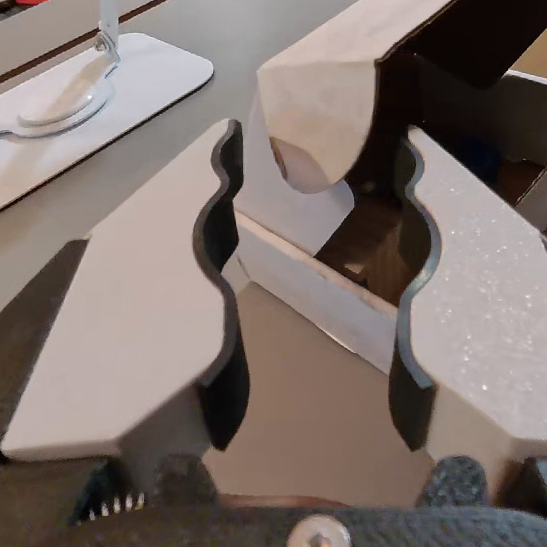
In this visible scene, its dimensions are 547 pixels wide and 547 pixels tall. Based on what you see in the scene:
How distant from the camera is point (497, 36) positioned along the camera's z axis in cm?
20.3

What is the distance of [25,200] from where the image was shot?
384 mm

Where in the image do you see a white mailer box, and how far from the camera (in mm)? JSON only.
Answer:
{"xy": [312, 285], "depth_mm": 217}

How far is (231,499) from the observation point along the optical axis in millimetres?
221

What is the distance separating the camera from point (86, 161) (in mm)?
397

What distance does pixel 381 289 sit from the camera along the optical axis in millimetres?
236

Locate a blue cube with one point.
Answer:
(479,157)

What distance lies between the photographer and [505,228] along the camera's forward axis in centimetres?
9.3
